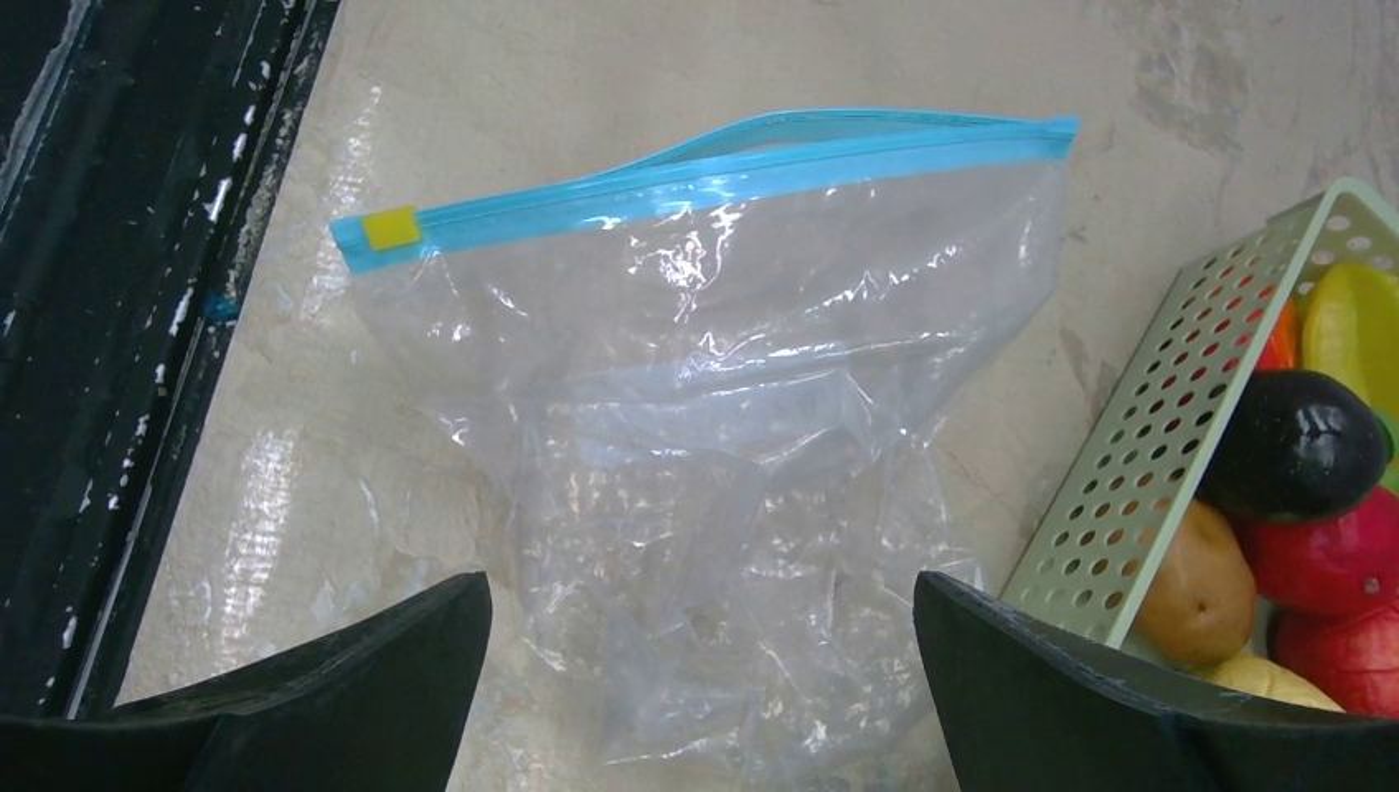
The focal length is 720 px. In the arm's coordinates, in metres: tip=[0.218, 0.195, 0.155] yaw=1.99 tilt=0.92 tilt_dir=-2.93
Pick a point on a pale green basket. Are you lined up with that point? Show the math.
Pale green basket: pixel (1099, 543)
Where the gripper would land if lowered straight down: (603, 552)
Offset right in the image ~ 0.196 m
Offset up in the image ~ 0.002 m
Image right, in the arm's axes = (cos(yaw), sin(yaw)) = (cos(1.99), sin(1.99)) = (-0.407, 0.913)
Image up, in the arm's axes = (-sin(yaw), cos(yaw)) = (-0.913, -0.407)
Move = offset right * image right + offset up * image up = 0.196 * (-0.407, 0.913) + 0.002 * (-0.913, -0.407) = (-0.082, 0.178) m
New position = tip + move = (0.218, 0.195) + (-0.082, 0.178) = (0.136, 0.373) m
Distance to move = sqrt((-0.082)**2 + 0.178**2) = 0.196 m
Lined up (within 0.02 m)? 0.196 >= 0.02, so no
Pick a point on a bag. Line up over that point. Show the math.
Bag: pixel (687, 329)
Where the gripper would land if lowered straight down: (603, 552)
Offset right in the image ~ 0.012 m
Offset up in the image ~ 0.070 m
Image right, in the arm's axes = (cos(yaw), sin(yaw)) = (cos(1.99), sin(1.99)) = (-0.407, 0.913)
Image up, in the arm's axes = (-sin(yaw), cos(yaw)) = (-0.913, -0.407)
Move = offset right * image right + offset up * image up = 0.012 * (-0.407, 0.913) + 0.070 * (-0.913, -0.407) = (-0.069, -0.018) m
New position = tip + move = (0.218, 0.195) + (-0.069, -0.018) = (0.149, 0.177) m
Distance to move = sqrt((-0.069)**2 + (-0.018)**2) = 0.071 m
Lined up before moving (within 0.02 m)? 0.071 >= 0.02, so no
